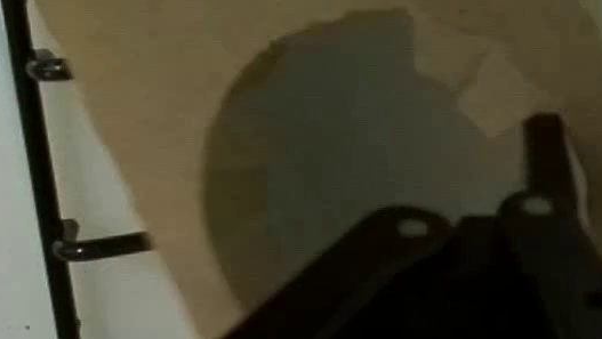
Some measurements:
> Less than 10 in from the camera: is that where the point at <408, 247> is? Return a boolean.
true
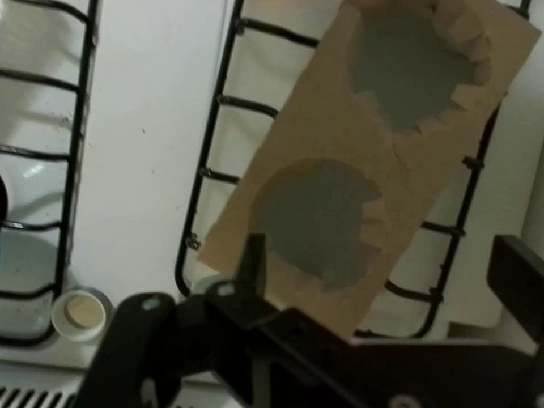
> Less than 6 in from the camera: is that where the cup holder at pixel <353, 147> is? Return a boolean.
false
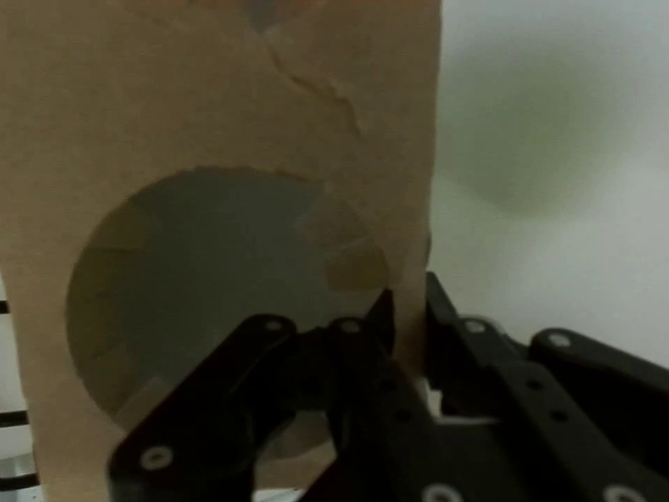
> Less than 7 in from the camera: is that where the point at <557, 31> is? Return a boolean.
false
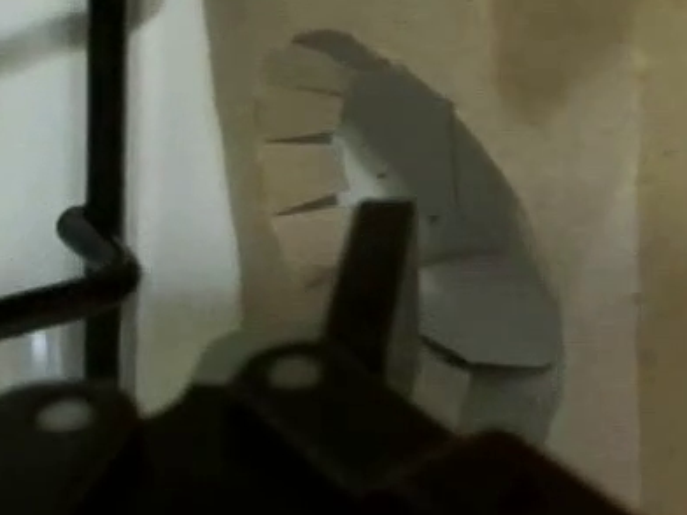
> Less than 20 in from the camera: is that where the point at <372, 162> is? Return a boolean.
true
